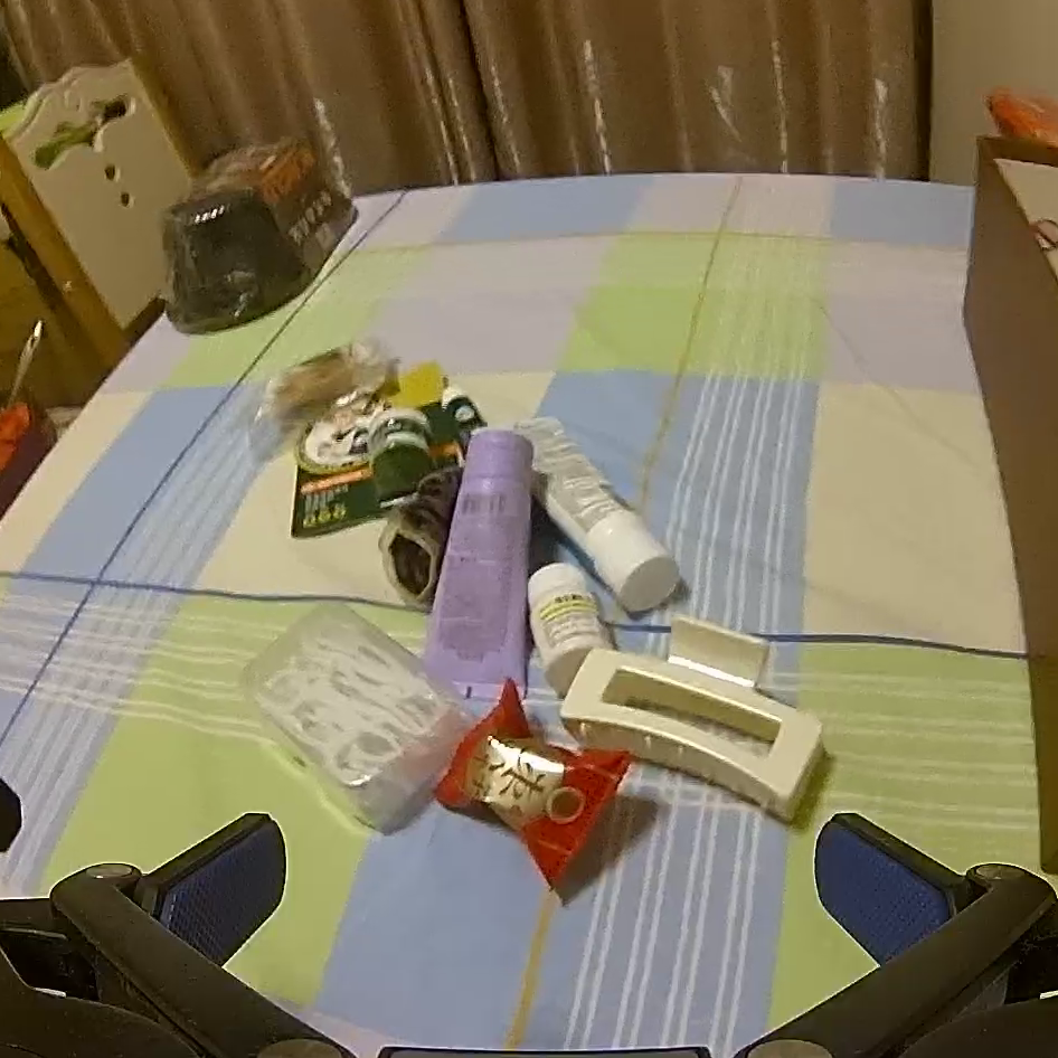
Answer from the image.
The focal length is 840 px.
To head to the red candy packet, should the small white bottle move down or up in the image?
down
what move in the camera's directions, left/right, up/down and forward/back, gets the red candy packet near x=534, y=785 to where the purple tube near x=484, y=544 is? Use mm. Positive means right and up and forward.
(-20, +80, +71)
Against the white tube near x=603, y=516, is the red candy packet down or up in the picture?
down
